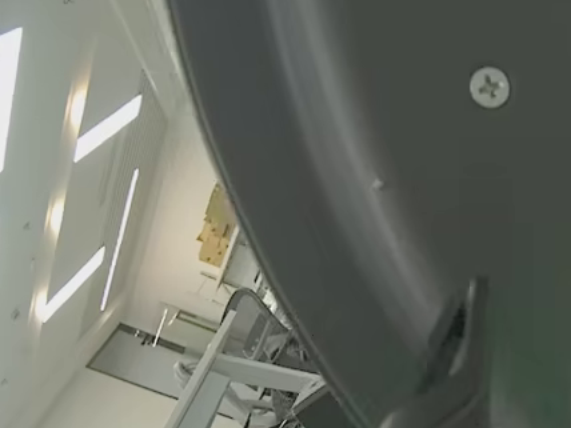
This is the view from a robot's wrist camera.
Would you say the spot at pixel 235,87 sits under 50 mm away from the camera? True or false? false
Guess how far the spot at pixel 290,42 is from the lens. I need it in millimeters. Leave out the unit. 110
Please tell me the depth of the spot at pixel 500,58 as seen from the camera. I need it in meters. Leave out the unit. 0.105
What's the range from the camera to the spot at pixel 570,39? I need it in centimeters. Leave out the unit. 10.3
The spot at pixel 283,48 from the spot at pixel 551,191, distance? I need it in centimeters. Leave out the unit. 5.2
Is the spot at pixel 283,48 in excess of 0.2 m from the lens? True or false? false
